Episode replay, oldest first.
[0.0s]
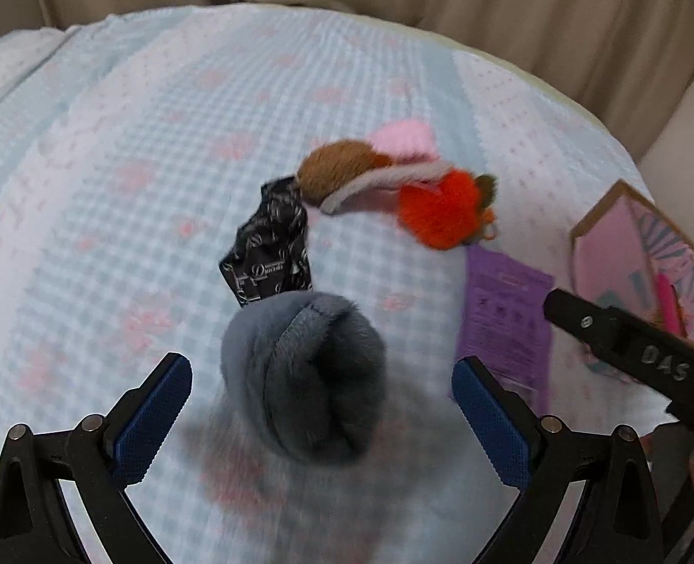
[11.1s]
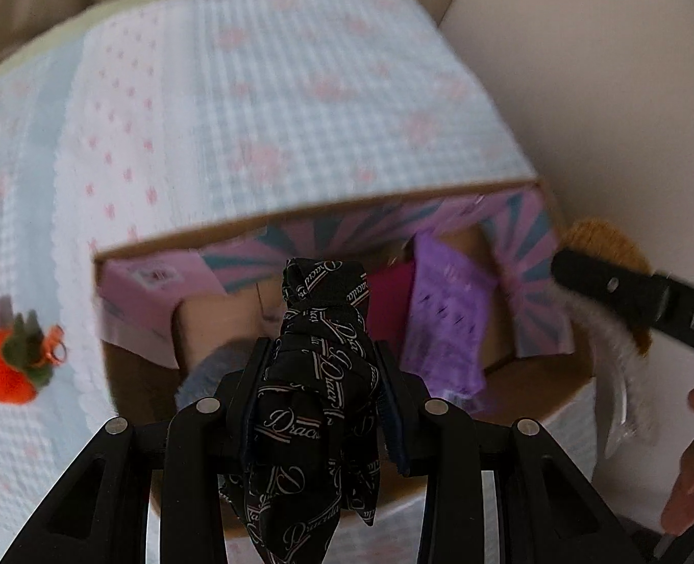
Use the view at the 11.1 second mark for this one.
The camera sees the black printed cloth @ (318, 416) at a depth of 8.7 cm.
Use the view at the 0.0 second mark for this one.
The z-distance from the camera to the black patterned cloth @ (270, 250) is 24.0 cm.
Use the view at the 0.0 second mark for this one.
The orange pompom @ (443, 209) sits 28.2 cm from the camera.
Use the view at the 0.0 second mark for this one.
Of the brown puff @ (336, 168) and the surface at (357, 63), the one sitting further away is the surface at (357, 63).
